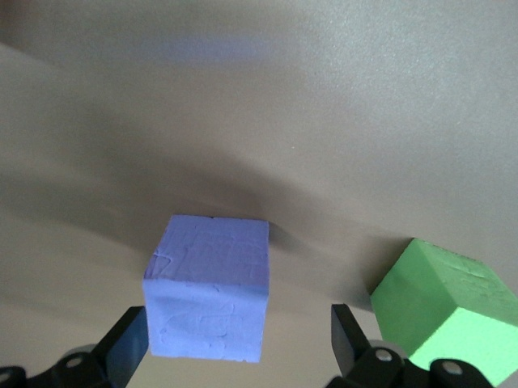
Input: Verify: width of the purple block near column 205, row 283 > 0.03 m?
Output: yes
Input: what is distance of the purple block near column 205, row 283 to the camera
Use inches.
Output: 5.8 in
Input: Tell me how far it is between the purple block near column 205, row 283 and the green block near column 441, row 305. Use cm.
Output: 12.1 cm
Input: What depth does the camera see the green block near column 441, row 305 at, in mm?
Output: 161 mm
